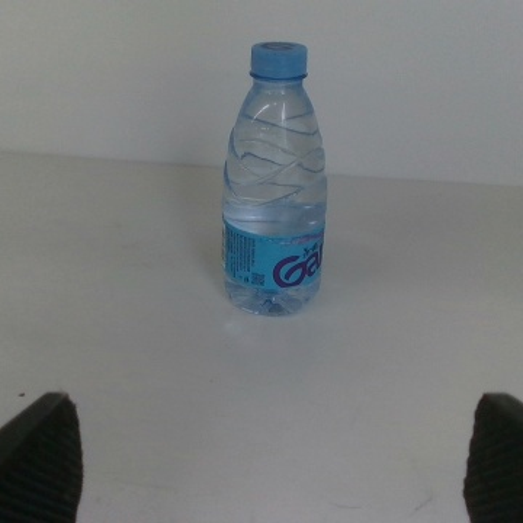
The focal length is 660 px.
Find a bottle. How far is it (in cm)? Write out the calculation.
Pixel: (275, 201)
Edges: (274, 42), (274, 314)
Size in pixels = 314 - 42 = 272 px
Physical size ≈ 16.5 cm
Depth = focal length · physical size / size in pixels = 660 · 16.5 / 272 = 40.0 cm
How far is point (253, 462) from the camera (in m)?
0.322
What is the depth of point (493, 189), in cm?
61.2
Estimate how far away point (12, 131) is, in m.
0.660
